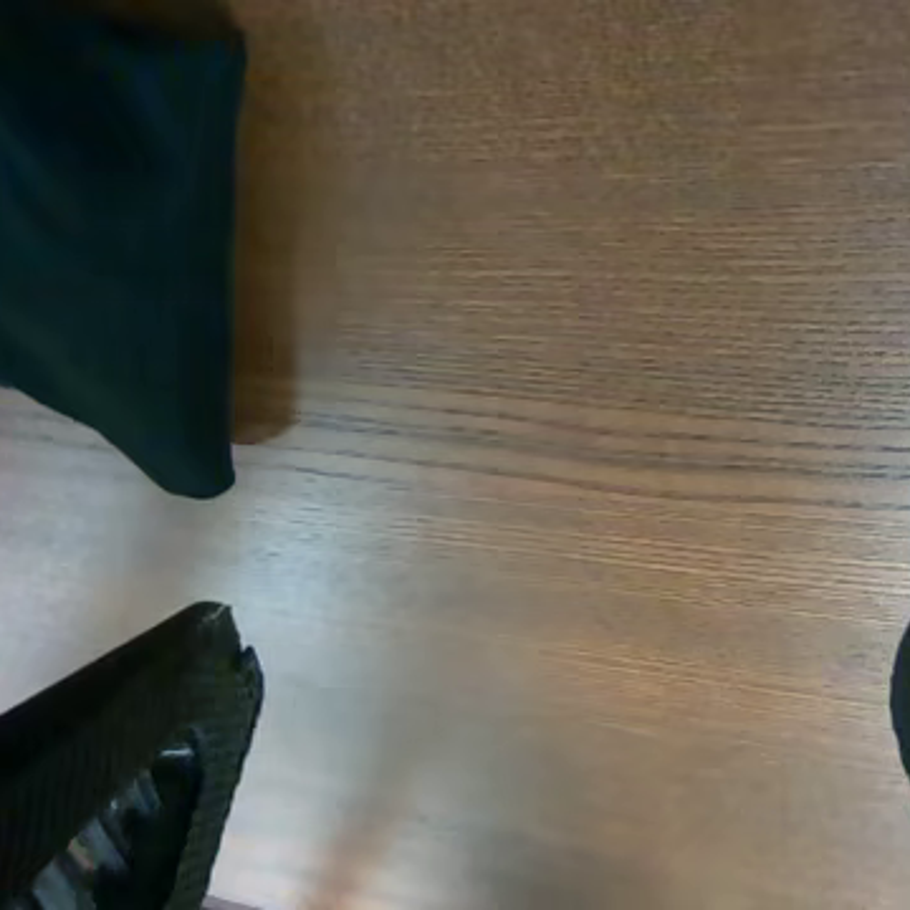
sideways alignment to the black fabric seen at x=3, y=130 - Left by 16.3 centimeters
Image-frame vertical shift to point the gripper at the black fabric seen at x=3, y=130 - Up
